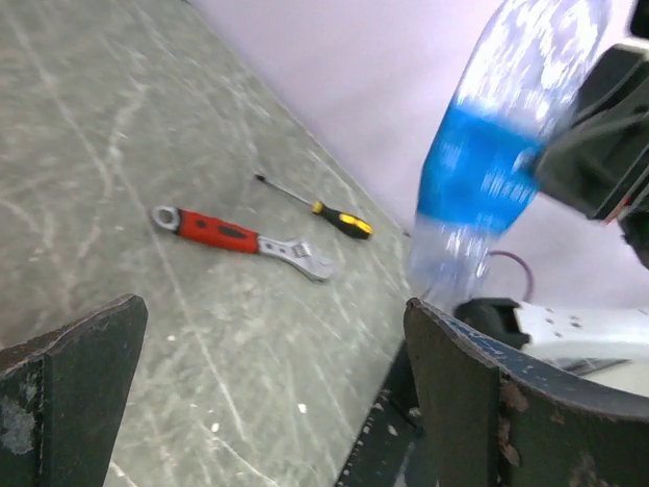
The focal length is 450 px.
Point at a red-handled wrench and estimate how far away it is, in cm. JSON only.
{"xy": [196, 226], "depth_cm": 51.8}
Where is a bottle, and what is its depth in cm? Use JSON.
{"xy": [511, 108], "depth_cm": 22.7}
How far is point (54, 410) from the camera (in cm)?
9.3
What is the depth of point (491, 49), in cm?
22.1
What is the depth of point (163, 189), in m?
0.540
